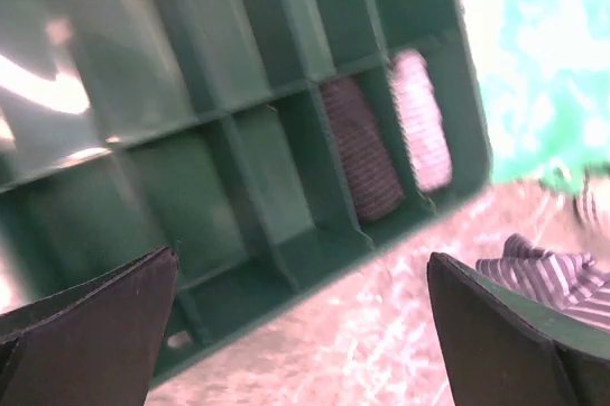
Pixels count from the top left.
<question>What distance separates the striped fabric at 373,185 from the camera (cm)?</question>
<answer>Along the camera's viewing axis, the striped fabric at 373,185 is 31.2cm out.</answer>
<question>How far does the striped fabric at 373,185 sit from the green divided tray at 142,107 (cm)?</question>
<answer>The segment joining the green divided tray at 142,107 and the striped fabric at 373,185 has a length of 16.4cm.</answer>
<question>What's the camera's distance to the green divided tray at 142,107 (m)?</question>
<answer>The green divided tray at 142,107 sits 0.285m from the camera.</answer>
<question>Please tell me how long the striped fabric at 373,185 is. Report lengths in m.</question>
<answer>Lengthwise, the striped fabric at 373,185 comes in at around 0.102m.</answer>
